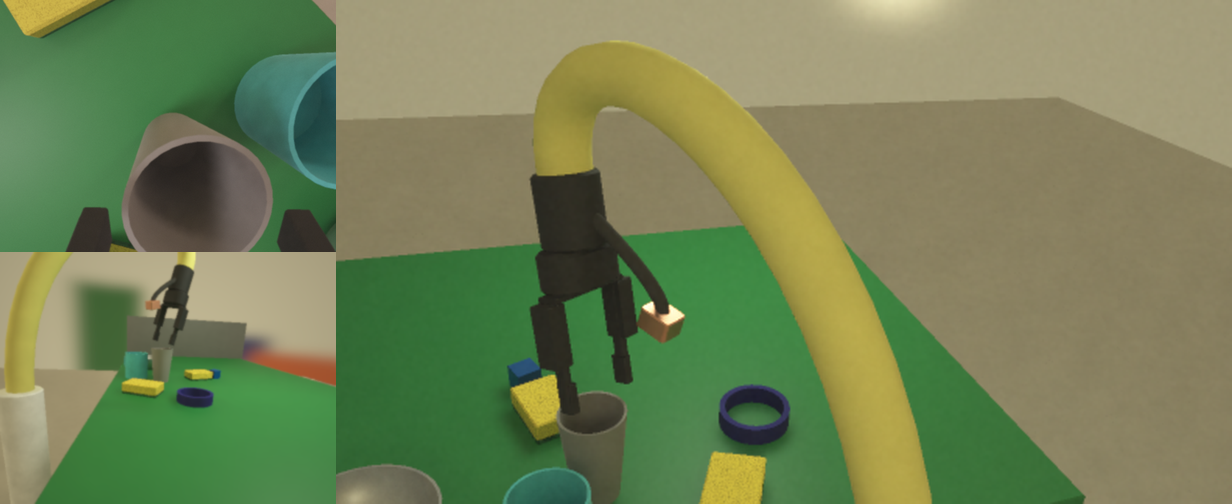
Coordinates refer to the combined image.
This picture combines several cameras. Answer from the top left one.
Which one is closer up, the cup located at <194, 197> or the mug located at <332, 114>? the cup
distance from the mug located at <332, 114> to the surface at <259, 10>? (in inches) 4.1 inches
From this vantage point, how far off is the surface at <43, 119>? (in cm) 22.1 centimetres
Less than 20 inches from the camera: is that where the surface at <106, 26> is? yes
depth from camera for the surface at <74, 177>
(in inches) 9.3 inches
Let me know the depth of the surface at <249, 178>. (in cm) 14.7 centimetres
